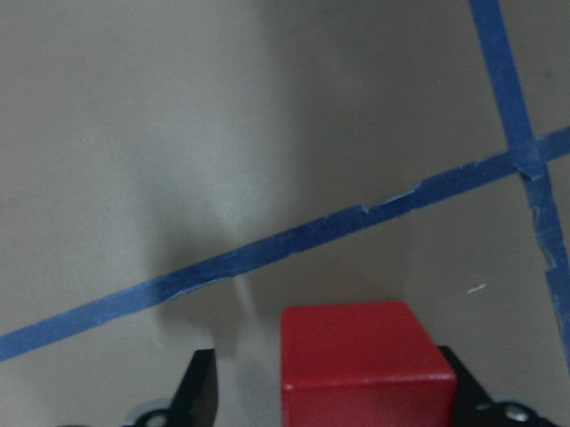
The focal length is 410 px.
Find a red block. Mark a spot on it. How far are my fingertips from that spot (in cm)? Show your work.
Where the fingertips would meet: at (319, 363), depth ≈ 16.0 cm
Red block: at (362, 365), depth ≈ 11.9 cm
Forward = object depth - fingertip depth = 11.9 - 16.0 = -4.1 cm
Right of the fingertips ≈ 0.9 cm
Down from the fingertips ≈ -1.4 cm
Total distance = √(forward² + right² + down²) = √((-4.1)² + 0.9² + (-1.4)²) = 4.4 cm
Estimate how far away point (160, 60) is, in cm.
14.3
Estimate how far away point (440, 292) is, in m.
0.16
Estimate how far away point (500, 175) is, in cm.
15.5
